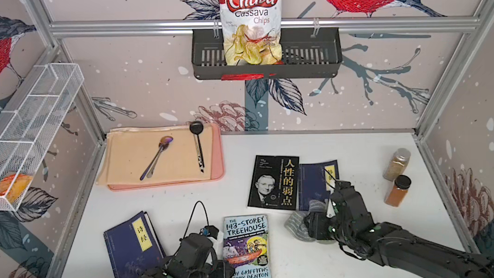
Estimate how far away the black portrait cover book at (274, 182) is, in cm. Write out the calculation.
Endpoints: (251, 180), (298, 183)
Real size ≈ 14.8 cm
Size in pixels = √((298 − 251)² + (183 − 180)²) = 47 px
Focal length ≈ 340 px
Distance = focal length × real size ÷ size in pixels = 340 × 14.8 ÷ 47 = 107.1 cm
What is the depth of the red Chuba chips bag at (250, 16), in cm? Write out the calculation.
Endpoints: (219, 16), (280, 16)
Real size ≈ 15.4 cm
Size in pixels = 280 − 219 = 61 px
Distance = focal length × real size ÷ size in pixels = 340 × 15.4 ÷ 61 = 85.8 cm
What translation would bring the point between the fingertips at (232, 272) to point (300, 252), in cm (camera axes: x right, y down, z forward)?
18.3, -4.0, 4.0
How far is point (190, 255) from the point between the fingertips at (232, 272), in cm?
22.9
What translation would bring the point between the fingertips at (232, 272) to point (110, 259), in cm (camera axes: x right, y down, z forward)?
-32.8, -2.6, 2.5
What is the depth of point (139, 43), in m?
1.026
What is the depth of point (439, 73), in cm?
111.0
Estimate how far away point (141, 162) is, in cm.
115.2
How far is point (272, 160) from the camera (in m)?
1.129
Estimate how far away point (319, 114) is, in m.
1.235
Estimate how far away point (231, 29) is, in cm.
87.2
